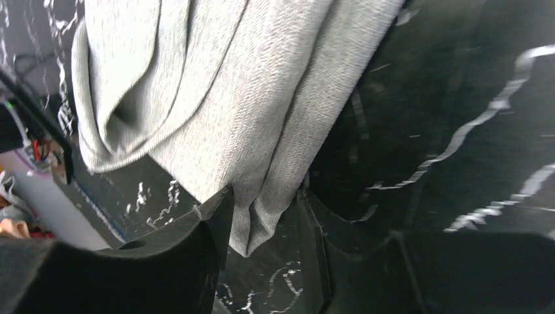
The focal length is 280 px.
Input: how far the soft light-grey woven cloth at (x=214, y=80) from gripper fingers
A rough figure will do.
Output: It measures 7 centimeters.
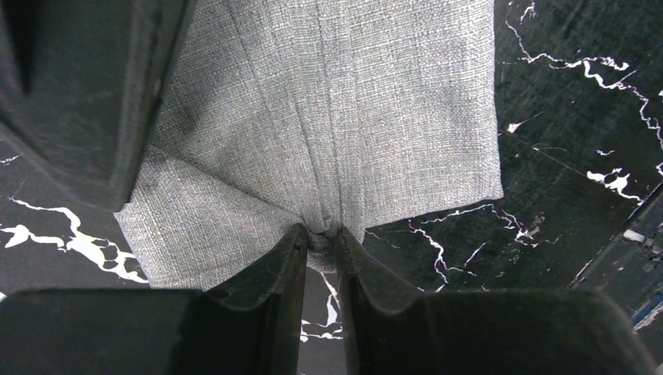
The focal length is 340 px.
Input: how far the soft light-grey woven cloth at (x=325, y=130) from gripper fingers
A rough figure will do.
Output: It measures 4 centimeters.
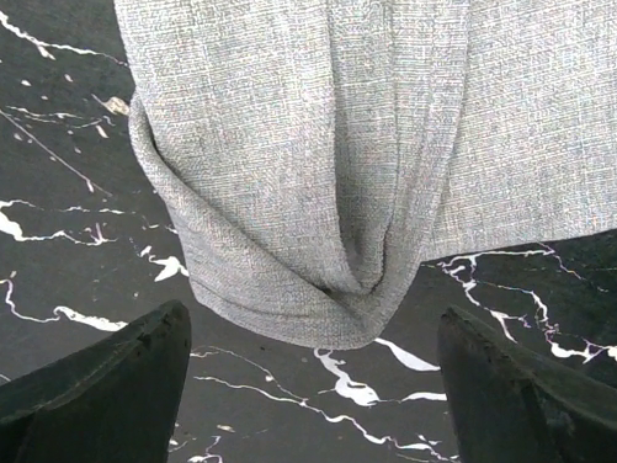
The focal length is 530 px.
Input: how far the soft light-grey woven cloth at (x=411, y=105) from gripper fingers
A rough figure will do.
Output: It measures 7 centimeters.
